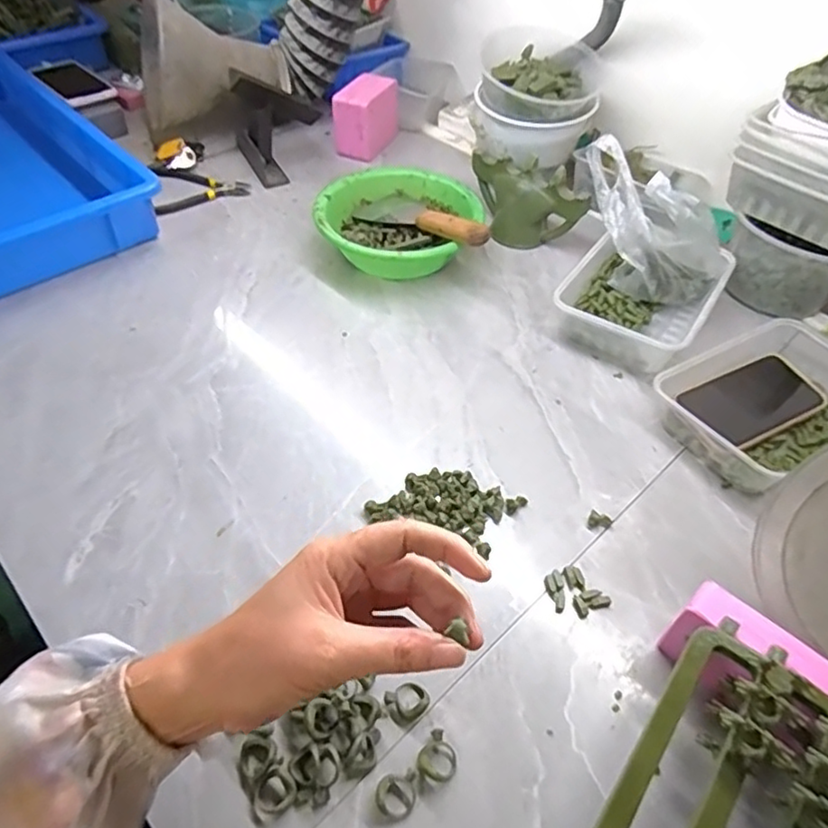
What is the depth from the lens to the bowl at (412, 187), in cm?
77.7
